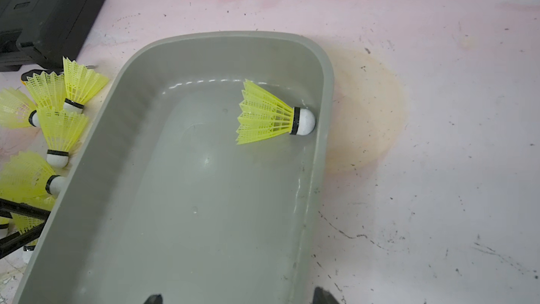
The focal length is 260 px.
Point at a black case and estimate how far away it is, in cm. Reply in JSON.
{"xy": [35, 27], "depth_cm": 43.0}
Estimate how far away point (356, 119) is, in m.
0.27
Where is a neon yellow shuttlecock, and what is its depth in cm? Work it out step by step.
Pixel: (86, 82)
Endpoints: (66, 110), (86, 67)
Span in pixels = √((86 - 66)² + (110 - 67)²) = 47 px
True span ≈ 6.9 cm
Distance from the camera = focal length × true span / span in pixels = 260 × 6.9 / 47 = 38.2 cm
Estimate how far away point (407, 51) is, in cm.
27.4
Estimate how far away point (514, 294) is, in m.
0.18
